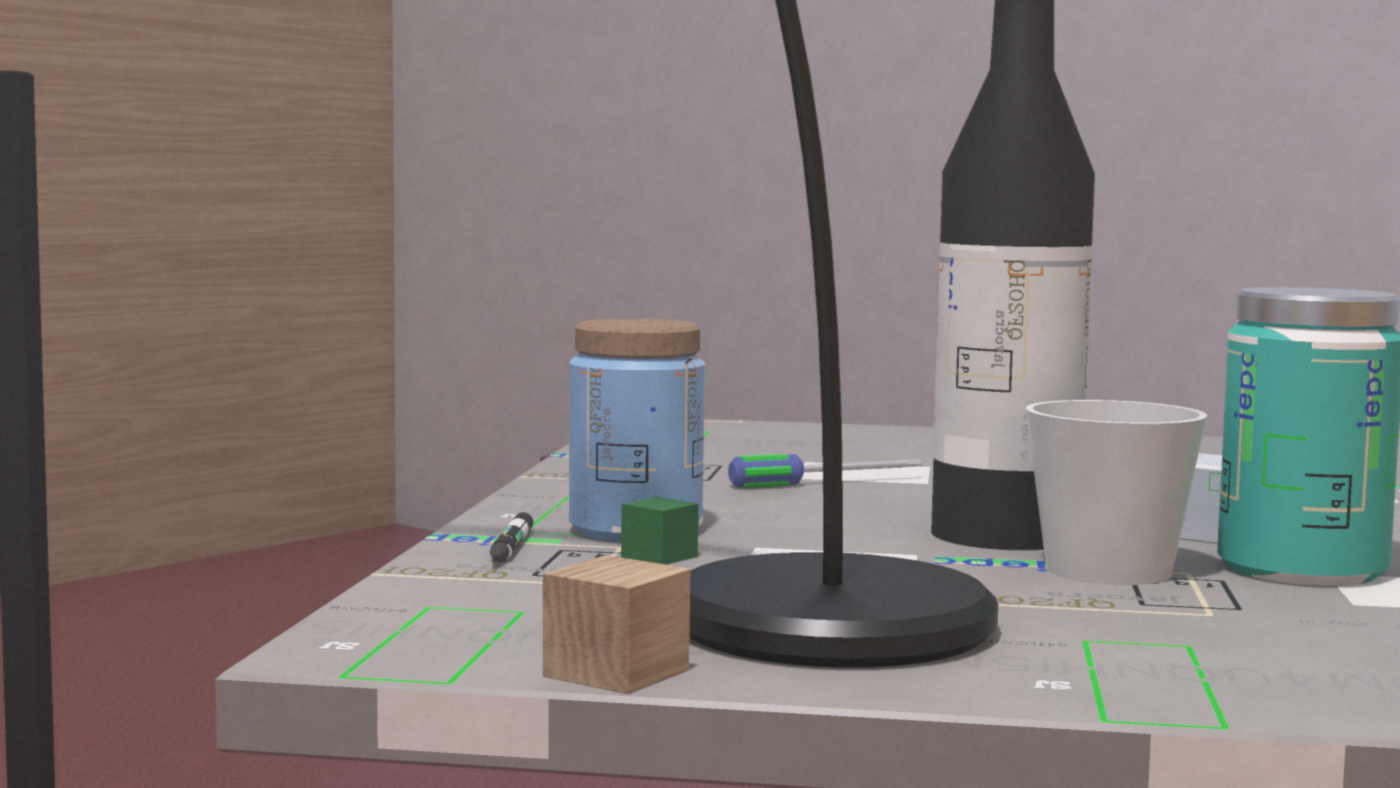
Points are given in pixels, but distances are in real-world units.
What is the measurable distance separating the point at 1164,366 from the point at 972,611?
2627 mm

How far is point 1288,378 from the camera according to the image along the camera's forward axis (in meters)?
0.817

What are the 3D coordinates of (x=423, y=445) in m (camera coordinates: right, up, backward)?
(-0.693, -0.129, -4.528)

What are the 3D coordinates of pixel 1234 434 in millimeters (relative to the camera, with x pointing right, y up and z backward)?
(249, -19, -843)

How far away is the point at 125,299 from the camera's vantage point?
13.012 ft

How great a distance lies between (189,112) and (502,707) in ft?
11.961

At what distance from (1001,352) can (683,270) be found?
3.060 m

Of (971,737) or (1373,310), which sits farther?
(1373,310)

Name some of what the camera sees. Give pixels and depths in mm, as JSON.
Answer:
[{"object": "block", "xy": [616, 623], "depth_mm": 640}]

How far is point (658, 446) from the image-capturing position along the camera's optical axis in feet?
2.924

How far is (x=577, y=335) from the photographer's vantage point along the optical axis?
2.973 feet

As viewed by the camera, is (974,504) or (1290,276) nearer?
(974,504)

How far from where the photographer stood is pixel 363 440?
4516 millimetres

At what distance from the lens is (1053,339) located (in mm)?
885

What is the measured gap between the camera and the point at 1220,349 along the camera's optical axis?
3153mm

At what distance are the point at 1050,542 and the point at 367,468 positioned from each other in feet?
12.558

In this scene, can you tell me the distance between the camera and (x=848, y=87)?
3610mm
